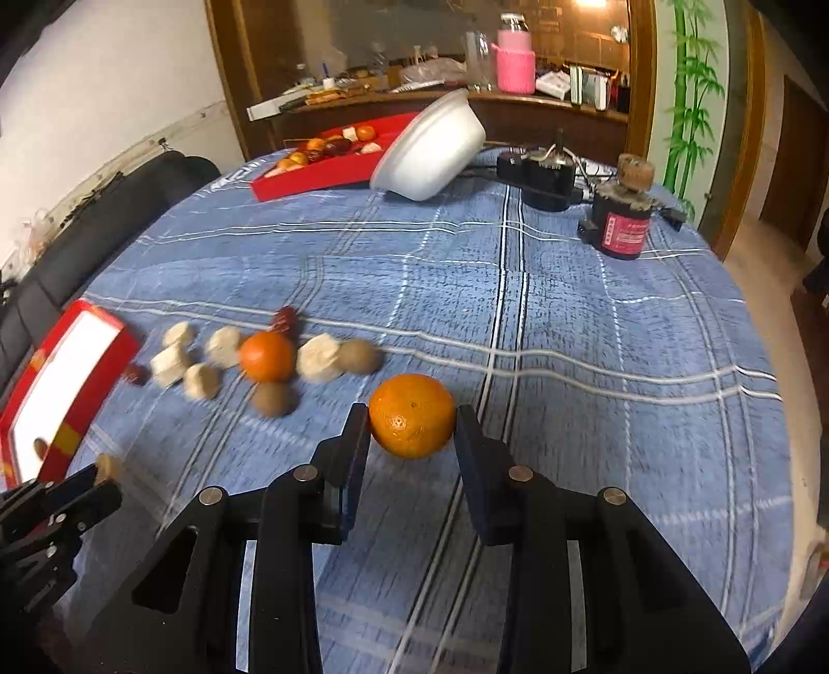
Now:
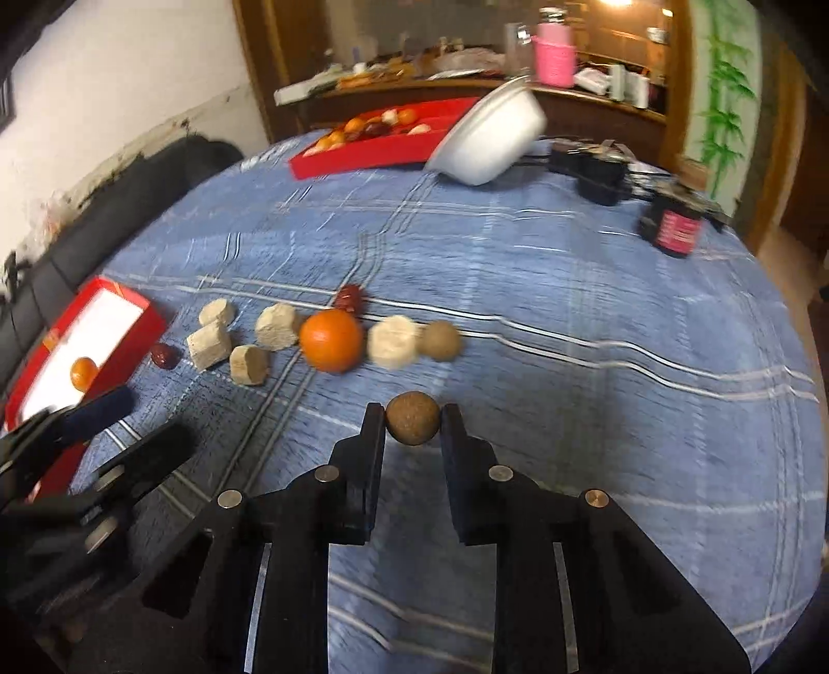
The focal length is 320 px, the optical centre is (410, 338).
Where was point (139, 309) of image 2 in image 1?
[115, 330]
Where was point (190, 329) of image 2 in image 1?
[158, 350]
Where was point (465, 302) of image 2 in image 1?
[390, 318]
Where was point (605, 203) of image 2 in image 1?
[550, 209]
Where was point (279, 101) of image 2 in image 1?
[252, 118]
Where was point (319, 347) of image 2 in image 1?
[254, 365]
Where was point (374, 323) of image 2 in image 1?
[306, 342]
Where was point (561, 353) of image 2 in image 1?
[477, 364]
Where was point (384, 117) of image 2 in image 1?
[345, 134]
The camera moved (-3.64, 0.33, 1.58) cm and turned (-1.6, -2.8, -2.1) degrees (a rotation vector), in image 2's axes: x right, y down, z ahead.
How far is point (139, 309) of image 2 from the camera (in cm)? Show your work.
Same point in image 1: (115, 330)
Lens distortion: too large to triangulate
Depth by eye ≈ 24.3 cm
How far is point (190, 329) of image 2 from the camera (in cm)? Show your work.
Same point in image 1: (158, 350)
Lens distortion: too large to triangulate
Depth by eye ≈ 21.5 cm
